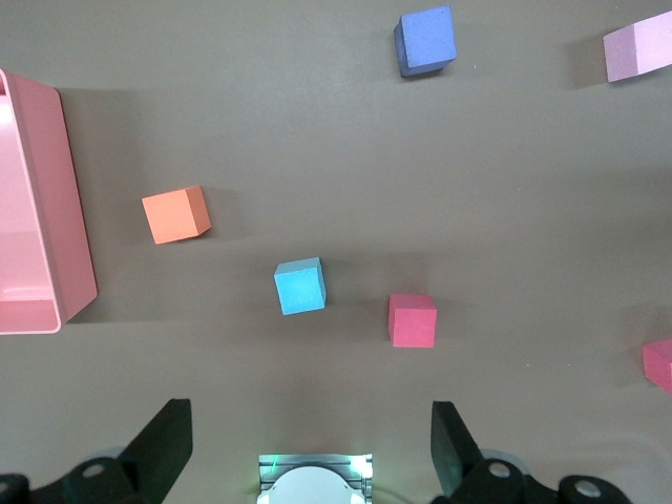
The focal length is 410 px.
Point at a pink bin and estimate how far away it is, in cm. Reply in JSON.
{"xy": [28, 282], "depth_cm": 60.6}
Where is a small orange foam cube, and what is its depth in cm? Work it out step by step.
Position in the image: (175, 212)
Edge pixels: (148, 222), (206, 208)
Size in pixels = sqrt((206 - 148)^2 + (222 - 208)^2) = 60 px
Actual size: about 7.8 cm
Depth = focal length * actual size / size in pixels = 410 * 7.8 / 60 = 53.3 cm
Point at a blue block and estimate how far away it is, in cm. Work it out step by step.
Position in the image: (299, 280)
Edge pixels: (278, 290), (323, 282)
Size in pixels = sqrt((323 - 278)^2 + (290 - 282)^2) = 46 px
Actual size: about 6.3 cm
Depth = focal length * actual size / size in pixels = 410 * 6.3 / 46 = 56.2 cm
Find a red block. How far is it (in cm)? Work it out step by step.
Position in the image: (412, 326)
Edge pixels: (412, 294), (412, 347)
Size in pixels = 347 - 294 = 53 px
Actual size: about 7.8 cm
Depth = focal length * actual size / size in pixels = 410 * 7.8 / 53 = 60.3 cm
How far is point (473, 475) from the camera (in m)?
0.105
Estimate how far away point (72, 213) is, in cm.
55.7
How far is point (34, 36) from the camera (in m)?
0.527
